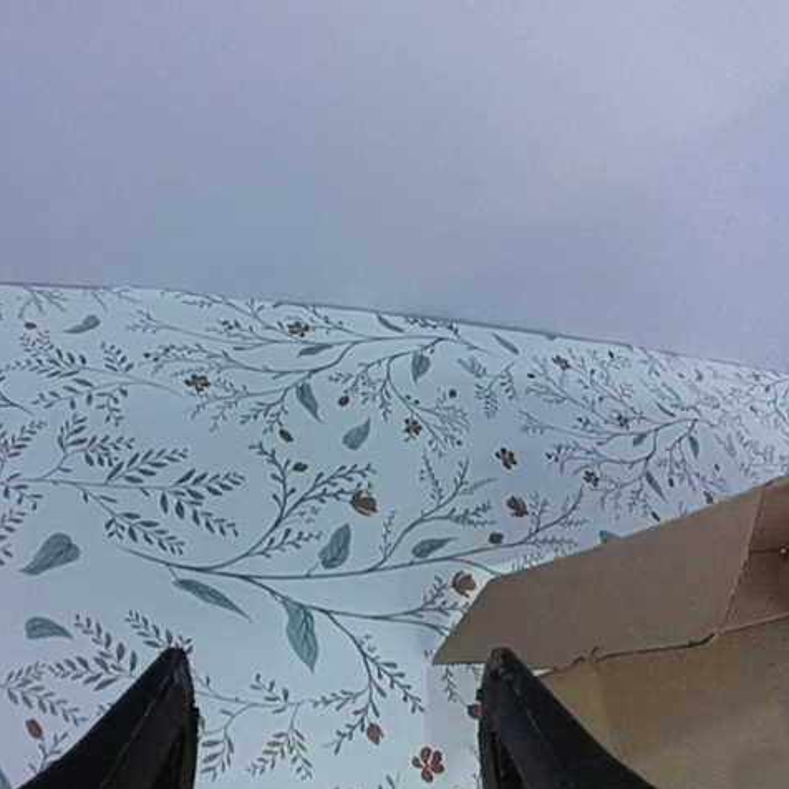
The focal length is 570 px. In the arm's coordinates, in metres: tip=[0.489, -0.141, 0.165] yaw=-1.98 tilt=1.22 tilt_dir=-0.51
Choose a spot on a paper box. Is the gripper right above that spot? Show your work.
Paper box: at (697, 637)
Going straight down, the gripper lands at: (234, 763)
Error right in the picture ≈ 0.108 m
Error up in the picture ≈ 0.013 m
Picture right, in the arm's axes = (cos(yaw), sin(yaw)) = (cos(-1.98), sin(-1.98)) = (-0.398, -0.917)
Picture up, in the arm's axes = (-sin(yaw), cos(yaw)) = (0.917, -0.398)
Move = error right * picture right + error up * picture up = 0.108 * (-0.398, -0.917) + 0.013 * (0.917, -0.398) = (-0.031, -0.104) m
Target = tip + move = (0.489, -0.141) + (-0.031, -0.104) = (0.458, -0.245) m
Distance to move = sqrt((-0.031)^2 + (-0.104)^2) = 0.109 m
Lined up (within 0.02 m)? 0.109 >= 0.02, so no
